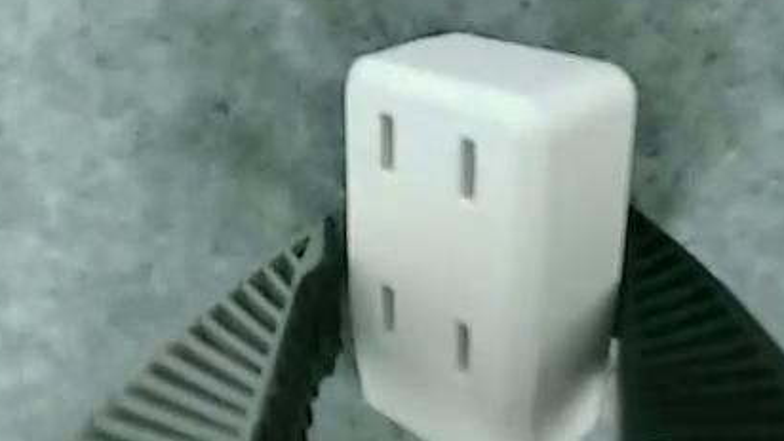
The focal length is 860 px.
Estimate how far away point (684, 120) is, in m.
0.12
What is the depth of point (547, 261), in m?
0.09
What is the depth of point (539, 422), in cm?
9.7
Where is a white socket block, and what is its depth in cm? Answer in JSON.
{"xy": [490, 147], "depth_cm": 8.8}
